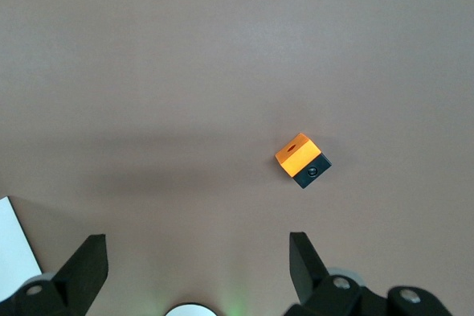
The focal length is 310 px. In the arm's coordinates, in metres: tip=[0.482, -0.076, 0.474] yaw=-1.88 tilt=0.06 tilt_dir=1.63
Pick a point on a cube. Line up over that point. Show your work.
Cube: pixel (303, 159)
Going straight down, the gripper lands at: (224, 121)
Error right in the picture ≈ 0.145 m
Error up in the picture ≈ -0.061 m
Picture right, in the arm's axes = (cos(yaw), sin(yaw)) = (cos(-1.88), sin(-1.88)) = (-0.304, -0.953)
Picture up, in the arm's axes = (-sin(yaw), cos(yaw)) = (0.953, -0.304)
Move = error right × picture right + error up × picture up = 0.145 × (-0.304, -0.953) + (-0.061) × (0.953, -0.304) = (-0.102, -0.120) m
Goal = tip + move = (0.482, -0.076) + (-0.102, -0.120) = (0.380, -0.196) m
Distance to move = √((-0.102)² + (-0.120)²) = 0.157 m
Lined up already (within 0.02 m)? 0.157 ≥ 0.02, so no
